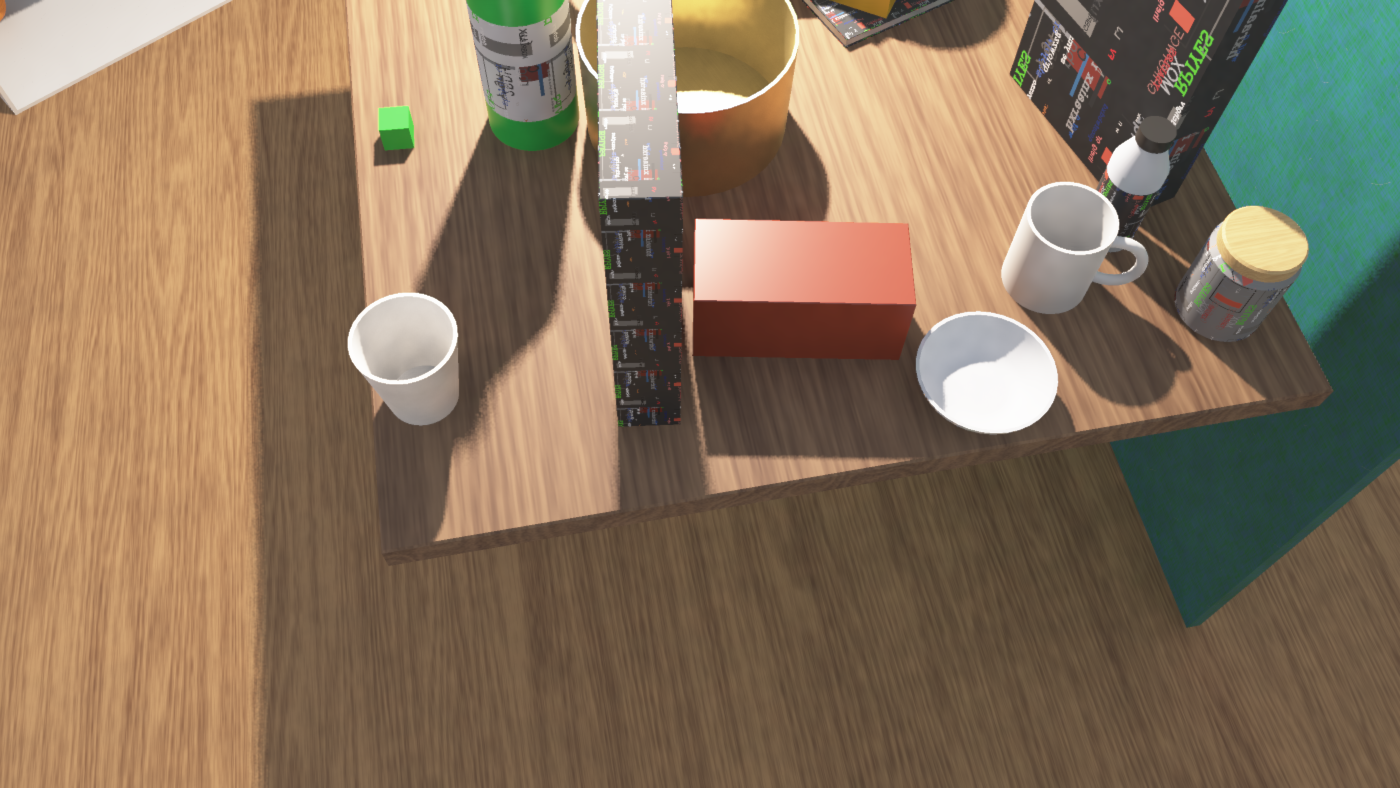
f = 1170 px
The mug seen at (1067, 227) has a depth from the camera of 1.049 m.
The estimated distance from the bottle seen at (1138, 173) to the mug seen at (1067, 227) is 0.080 m.
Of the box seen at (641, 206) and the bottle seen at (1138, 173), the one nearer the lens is the box.
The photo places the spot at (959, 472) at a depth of 1.724 m.
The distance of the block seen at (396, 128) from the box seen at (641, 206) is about 0.465 m.
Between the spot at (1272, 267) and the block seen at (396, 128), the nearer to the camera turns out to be the spot at (1272, 267).
